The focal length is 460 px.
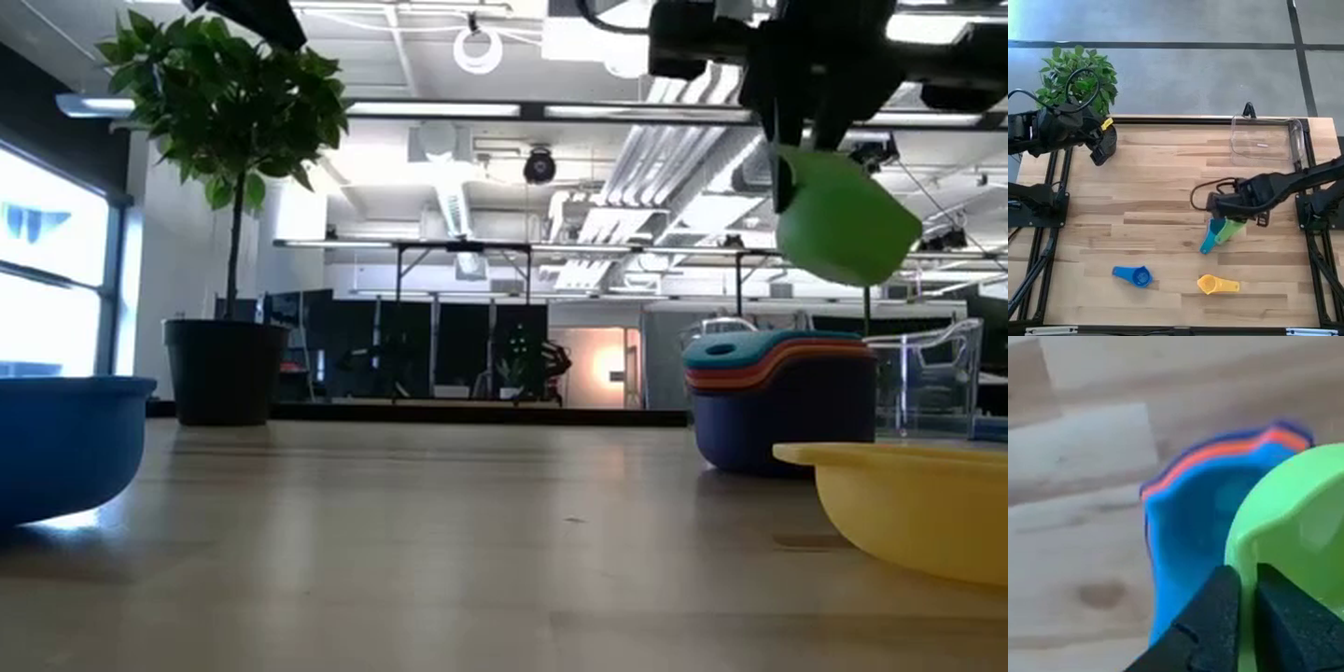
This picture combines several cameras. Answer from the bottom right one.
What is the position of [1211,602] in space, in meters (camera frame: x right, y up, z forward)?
(0.007, -0.018, 0.082)

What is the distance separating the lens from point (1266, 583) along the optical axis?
3.60 inches

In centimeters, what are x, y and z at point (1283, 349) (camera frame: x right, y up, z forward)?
(5.2, 7.5, 21.6)

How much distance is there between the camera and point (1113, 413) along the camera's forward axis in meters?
0.248

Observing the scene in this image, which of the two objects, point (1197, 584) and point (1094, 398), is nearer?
point (1197, 584)

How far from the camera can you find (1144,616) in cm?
28.2

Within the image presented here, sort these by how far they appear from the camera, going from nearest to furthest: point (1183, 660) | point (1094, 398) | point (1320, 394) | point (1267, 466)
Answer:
point (1183, 660) < point (1267, 466) < point (1320, 394) < point (1094, 398)

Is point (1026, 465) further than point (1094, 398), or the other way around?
point (1026, 465)

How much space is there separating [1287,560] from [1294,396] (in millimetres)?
118

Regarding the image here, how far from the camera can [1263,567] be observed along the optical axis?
0.101 metres

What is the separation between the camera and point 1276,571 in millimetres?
98

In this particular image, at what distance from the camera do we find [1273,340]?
0.709 ft

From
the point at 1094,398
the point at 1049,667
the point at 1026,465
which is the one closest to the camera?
the point at 1094,398

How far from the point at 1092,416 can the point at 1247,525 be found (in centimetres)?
17.0

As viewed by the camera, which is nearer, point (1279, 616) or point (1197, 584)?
point (1279, 616)

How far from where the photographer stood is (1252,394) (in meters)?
0.226

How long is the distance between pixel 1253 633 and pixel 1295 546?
0.046m

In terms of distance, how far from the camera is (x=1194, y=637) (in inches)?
2.69

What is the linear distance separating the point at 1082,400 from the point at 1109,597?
0.392 feet

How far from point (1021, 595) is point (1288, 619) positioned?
261 mm

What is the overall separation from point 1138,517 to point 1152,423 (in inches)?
2.16

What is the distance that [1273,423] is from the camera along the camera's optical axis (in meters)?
0.227

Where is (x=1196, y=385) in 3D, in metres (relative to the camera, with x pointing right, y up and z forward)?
(0.011, 0.061, 0.232)
